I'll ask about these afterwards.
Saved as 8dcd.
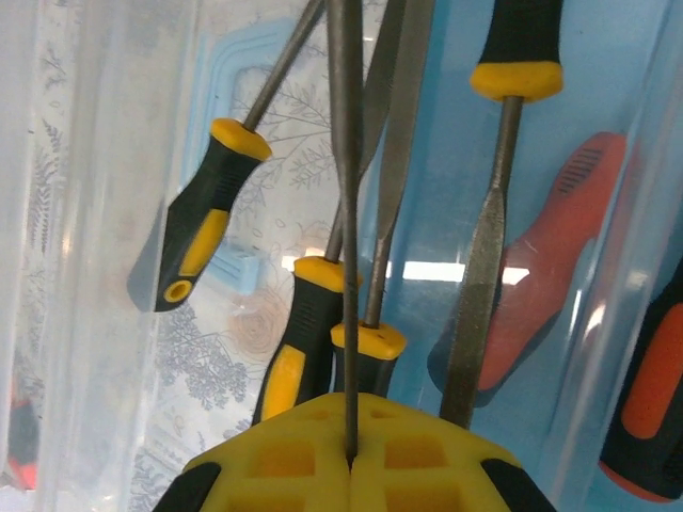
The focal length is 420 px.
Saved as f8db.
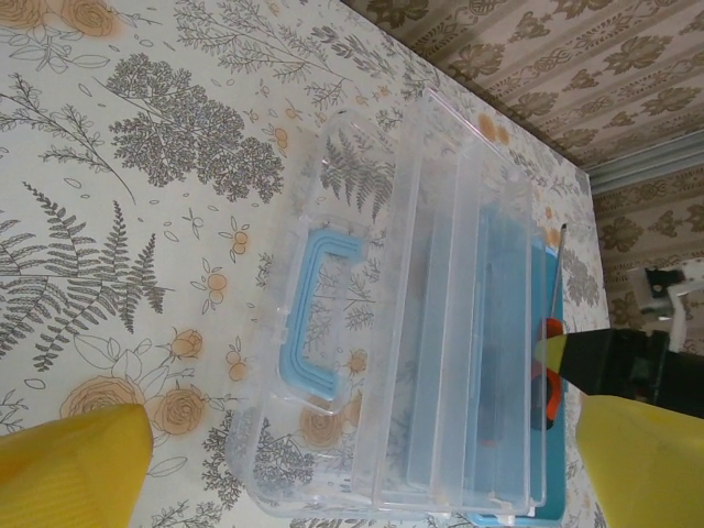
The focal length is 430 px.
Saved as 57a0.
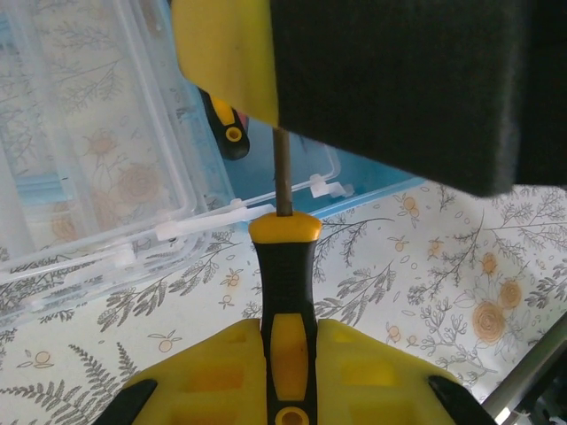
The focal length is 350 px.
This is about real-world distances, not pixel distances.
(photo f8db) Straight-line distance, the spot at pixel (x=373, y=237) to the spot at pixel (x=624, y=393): 233 millimetres.
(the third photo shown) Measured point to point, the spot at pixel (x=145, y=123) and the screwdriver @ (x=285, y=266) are 217 millimetres apart.
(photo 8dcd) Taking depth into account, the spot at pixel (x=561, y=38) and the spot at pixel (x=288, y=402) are 153 millimetres apart.
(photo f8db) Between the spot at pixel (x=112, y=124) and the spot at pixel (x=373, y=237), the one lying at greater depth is the spot at pixel (x=373, y=237).
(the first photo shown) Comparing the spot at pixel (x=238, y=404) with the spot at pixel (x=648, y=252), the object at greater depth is the spot at pixel (x=238, y=404).
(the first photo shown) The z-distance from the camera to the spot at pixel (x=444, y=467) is 63 millimetres.
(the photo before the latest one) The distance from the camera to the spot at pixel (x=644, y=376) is 311 millimetres.
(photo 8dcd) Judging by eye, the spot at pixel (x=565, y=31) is 147 millimetres from the camera.
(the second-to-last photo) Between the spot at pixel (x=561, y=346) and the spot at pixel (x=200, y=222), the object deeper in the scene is the spot at pixel (x=561, y=346).
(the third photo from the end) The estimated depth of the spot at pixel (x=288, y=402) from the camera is 103 millimetres.
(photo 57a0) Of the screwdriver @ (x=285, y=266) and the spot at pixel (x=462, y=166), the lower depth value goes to the spot at pixel (x=462, y=166).
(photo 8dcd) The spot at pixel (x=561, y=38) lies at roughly 147 millimetres from the camera.
